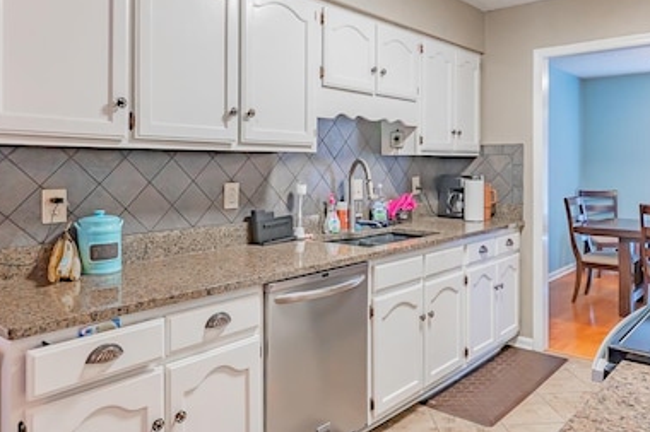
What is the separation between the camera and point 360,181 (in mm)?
3126

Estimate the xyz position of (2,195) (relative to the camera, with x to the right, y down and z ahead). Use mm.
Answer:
(-1079, -76, 1821)

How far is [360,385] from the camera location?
7.71 ft

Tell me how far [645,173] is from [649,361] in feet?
18.8

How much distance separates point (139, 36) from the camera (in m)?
1.83

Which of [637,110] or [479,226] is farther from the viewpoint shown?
[637,110]

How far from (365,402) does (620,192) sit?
504 centimetres

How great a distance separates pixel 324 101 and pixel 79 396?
1.63m

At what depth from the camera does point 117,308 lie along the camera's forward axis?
1497 mm

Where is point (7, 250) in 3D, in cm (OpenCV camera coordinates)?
(-106, 11, 183)

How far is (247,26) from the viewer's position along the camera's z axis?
2.14 m

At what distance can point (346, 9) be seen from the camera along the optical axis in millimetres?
2607

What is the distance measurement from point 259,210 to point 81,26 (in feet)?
3.72

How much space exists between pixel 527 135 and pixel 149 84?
2587 mm

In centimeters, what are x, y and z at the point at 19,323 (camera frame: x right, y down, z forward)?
(-76, 26, 137)

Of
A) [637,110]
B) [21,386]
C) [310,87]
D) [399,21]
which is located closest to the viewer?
[21,386]

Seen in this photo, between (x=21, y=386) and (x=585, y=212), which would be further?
(x=585, y=212)

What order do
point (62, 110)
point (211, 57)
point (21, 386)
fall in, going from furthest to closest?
point (211, 57) > point (62, 110) > point (21, 386)

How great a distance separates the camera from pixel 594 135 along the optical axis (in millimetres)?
6198

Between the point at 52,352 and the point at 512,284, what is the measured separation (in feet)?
9.41

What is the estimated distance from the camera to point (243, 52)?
2.14 meters

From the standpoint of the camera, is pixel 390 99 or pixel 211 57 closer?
pixel 211 57

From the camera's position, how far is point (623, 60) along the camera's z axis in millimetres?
4975
